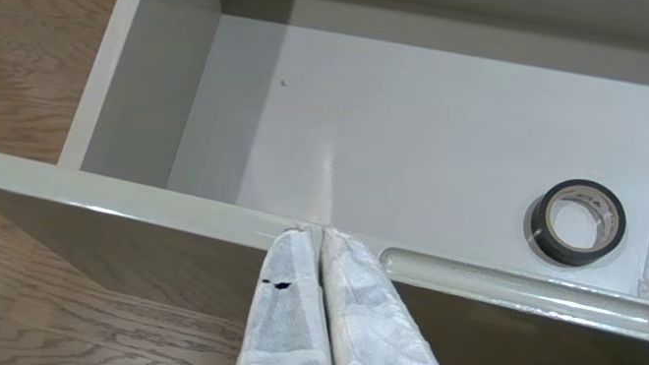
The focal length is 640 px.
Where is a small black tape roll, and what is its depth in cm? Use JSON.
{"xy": [588, 193], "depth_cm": 49.1}
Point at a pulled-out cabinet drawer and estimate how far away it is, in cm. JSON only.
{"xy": [322, 90], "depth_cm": 54.9}
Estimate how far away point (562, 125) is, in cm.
52.0
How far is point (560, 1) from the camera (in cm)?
50.6
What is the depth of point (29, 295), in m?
0.947
